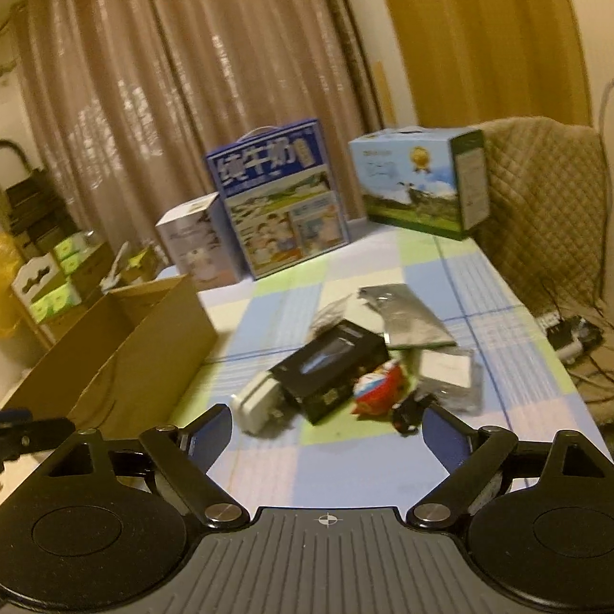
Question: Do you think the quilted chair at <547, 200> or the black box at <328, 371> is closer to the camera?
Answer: Should be the black box.

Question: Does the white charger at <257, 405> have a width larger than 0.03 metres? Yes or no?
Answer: yes

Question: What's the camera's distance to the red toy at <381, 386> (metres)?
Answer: I'd estimate 0.356 metres.

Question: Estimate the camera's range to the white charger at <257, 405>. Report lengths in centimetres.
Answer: Around 36.9 centimetres.

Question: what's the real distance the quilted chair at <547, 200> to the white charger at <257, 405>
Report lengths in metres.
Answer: Looks like 0.813 metres.

